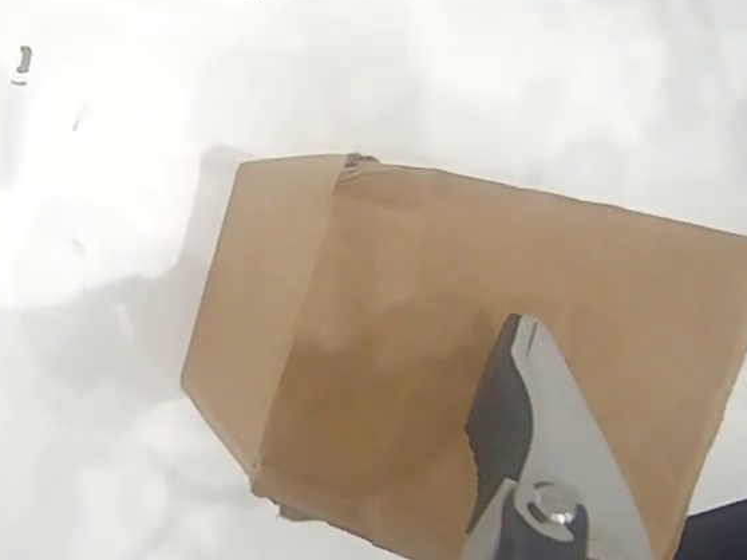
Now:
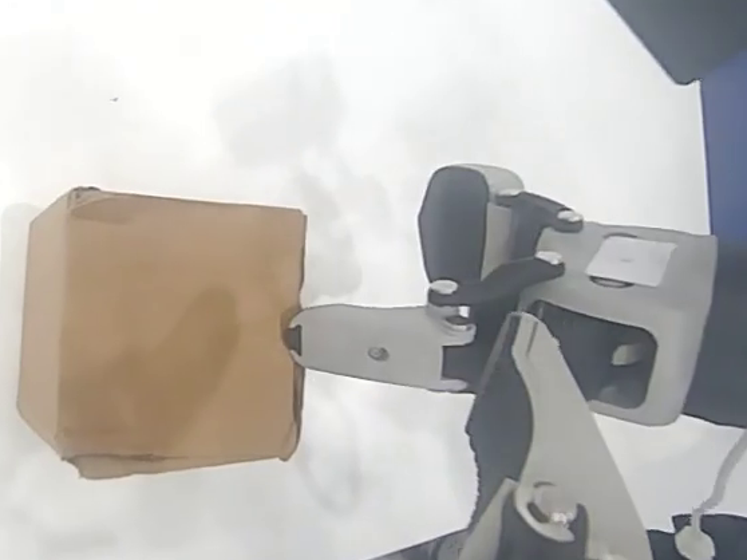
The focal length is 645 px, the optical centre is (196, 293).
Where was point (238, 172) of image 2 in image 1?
[416, 87]
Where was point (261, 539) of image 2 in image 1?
hidden
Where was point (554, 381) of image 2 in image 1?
on the gripper
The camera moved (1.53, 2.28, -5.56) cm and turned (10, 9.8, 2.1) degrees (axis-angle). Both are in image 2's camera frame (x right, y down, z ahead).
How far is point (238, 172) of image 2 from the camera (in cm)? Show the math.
Same point in image 1: (416, 87)
Lens distortion: small
Without the rotation = (416, 87) rotated by (-10, -9.8, -2.1) degrees = (287, 206)
Disparity in x = 287 - 238 = 49 px
Pixels from centre = 287 - 196 = 91 px
Depth = (focal length * move right - pixels from centre * move ahead) / disparity = (645 * 1.53 - 91 * (-5.56)) / 49 = (986.85 - (-505.96)) / 49 = 1492.81 / 49 = 30.5 cm
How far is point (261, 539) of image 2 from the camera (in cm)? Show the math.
Same point in image 1: hidden, so can't triangulate
Depth: about 30.3 cm
